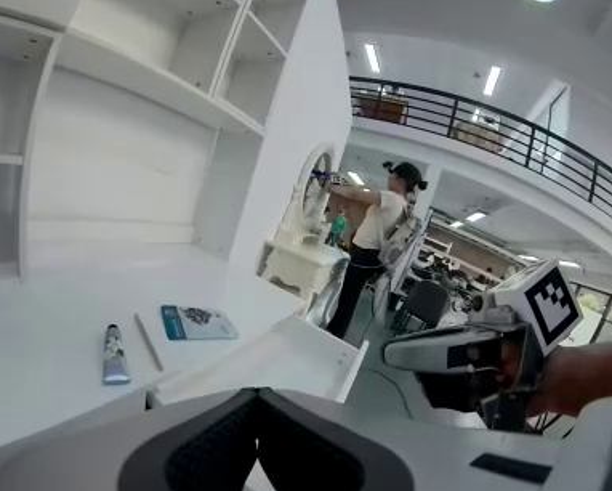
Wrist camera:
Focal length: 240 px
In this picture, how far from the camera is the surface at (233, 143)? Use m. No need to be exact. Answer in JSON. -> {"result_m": 0.9}
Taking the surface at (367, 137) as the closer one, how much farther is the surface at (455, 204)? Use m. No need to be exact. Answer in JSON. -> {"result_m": 1.0}
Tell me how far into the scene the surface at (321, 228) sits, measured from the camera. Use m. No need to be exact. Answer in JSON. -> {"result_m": 2.4}
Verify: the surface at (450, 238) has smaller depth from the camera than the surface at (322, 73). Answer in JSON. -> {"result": false}
